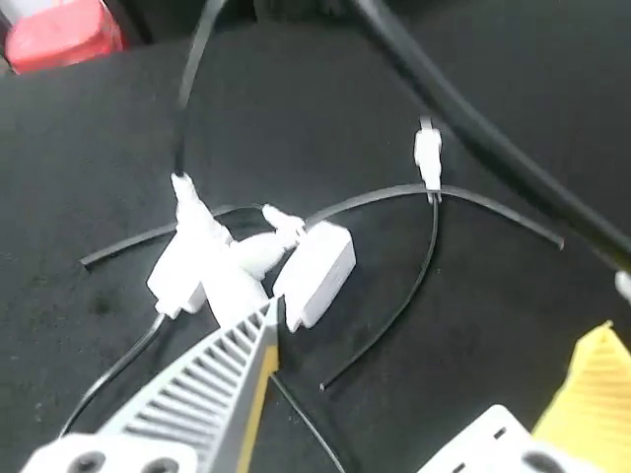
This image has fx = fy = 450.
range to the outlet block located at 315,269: 229 mm.
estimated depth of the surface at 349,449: 203 mm.
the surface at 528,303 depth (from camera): 233 mm.
